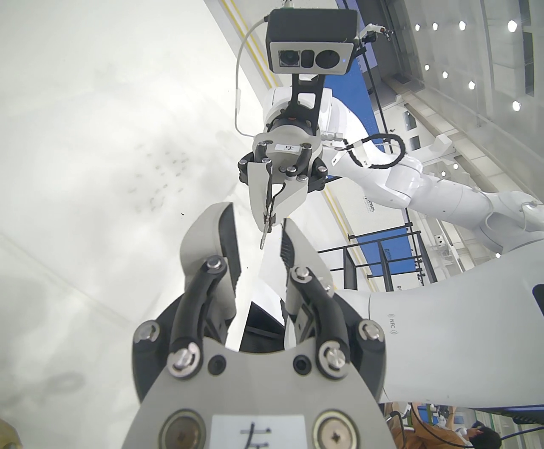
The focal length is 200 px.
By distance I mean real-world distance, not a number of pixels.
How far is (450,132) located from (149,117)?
6407mm

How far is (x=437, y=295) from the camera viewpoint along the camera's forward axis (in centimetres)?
36.9

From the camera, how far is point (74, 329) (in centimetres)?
15.8

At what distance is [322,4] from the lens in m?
1.978

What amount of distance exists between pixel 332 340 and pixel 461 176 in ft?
19.653

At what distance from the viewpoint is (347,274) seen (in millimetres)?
1907

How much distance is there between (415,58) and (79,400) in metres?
7.540

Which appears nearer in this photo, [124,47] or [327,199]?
[124,47]

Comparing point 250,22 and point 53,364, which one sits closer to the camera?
point 53,364

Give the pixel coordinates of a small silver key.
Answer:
(265, 231)

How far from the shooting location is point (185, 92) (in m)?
0.333

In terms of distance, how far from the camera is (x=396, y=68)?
5.024m

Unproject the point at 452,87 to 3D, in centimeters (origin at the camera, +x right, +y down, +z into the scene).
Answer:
(427.8, -312.0, 420.9)

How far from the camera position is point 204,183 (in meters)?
0.326

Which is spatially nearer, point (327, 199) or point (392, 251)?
point (392, 251)

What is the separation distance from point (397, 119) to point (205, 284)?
6.901m

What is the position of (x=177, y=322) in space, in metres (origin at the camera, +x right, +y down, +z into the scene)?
(-0.030, 0.034, 0.069)

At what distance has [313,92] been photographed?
0.670 ft
